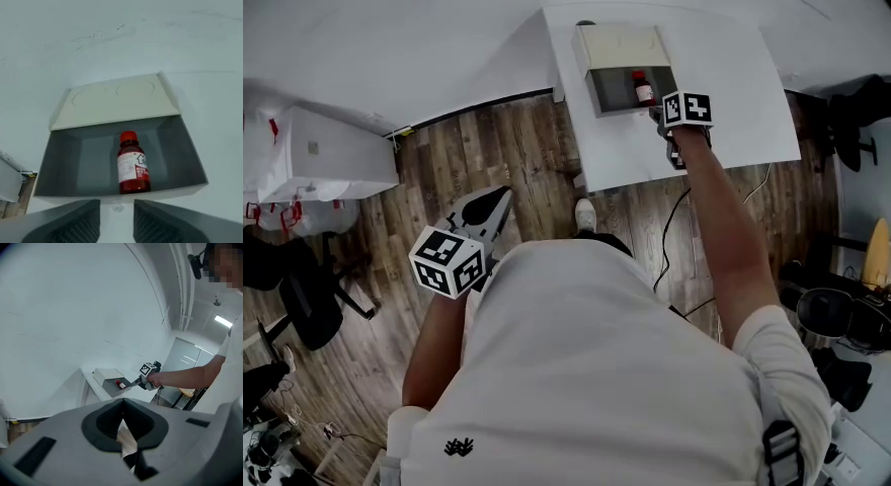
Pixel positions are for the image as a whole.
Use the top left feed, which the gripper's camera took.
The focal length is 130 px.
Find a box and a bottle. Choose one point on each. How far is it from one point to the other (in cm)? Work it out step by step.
Box: at (74, 163), depth ~ 23.5 cm
Bottle: at (133, 165), depth ~ 17.0 cm
Offset in the image plane ~ 10.2 cm
Depth offset = 23.5 - 17.0 = 6.5 cm
Straight-line distance = sqrt(offset in the image plane**2 + depth offset**2) = sqrt(10.2**2 + 6.5**2) = 12.1 cm
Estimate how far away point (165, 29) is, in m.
0.292
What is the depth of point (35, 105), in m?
0.503
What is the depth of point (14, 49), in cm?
32.9
